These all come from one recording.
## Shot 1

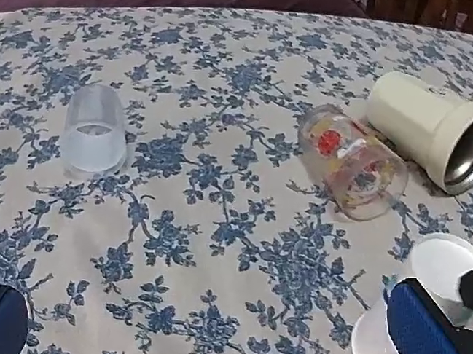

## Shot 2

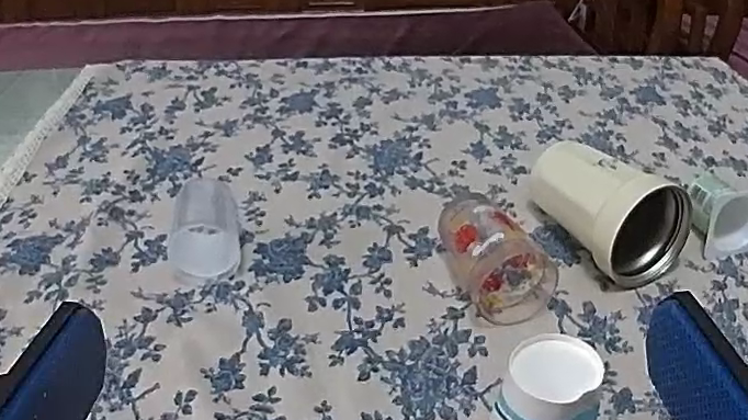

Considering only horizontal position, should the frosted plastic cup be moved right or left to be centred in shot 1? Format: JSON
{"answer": "right"}
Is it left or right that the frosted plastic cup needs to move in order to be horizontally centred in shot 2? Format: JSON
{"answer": "right"}
